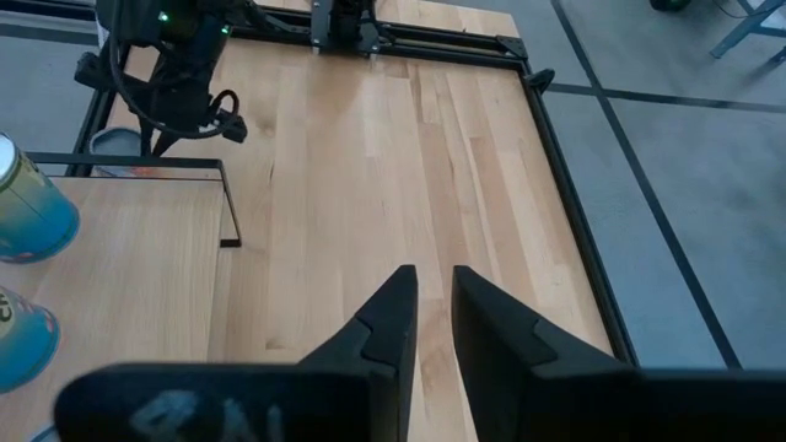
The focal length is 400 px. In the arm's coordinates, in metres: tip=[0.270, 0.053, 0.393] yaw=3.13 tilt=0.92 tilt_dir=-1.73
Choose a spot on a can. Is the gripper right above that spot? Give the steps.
Can: at (39, 215)
Spot straight below the gripper: (333, 416)
Error right in the image ≈ -0.247 m
Error up in the image ≈ 0.116 m
Image right, in the arm's axes = (cos(yaw), sin(yaw)) = (cos(3.13), sin(3.13)) = (-1.000, 0.012)
Image up, in the arm's axes = (-sin(yaw), cos(yaw)) = (-0.012, -1.000)
Move = error right * image right + error up * image up = -0.247 * (-1.000, 0.012) + 0.116 * (-0.012, -1.000) = (0.246, -0.119) m
Goal = tip + move = (0.270, 0.053) + (0.246, -0.119) = (0.516, -0.066) m
Distance to move = sqrt(0.246^2 + (-0.119)^2) = 0.273 m
Lined up (within 0.02 m)? 0.273 >= 0.02, so no
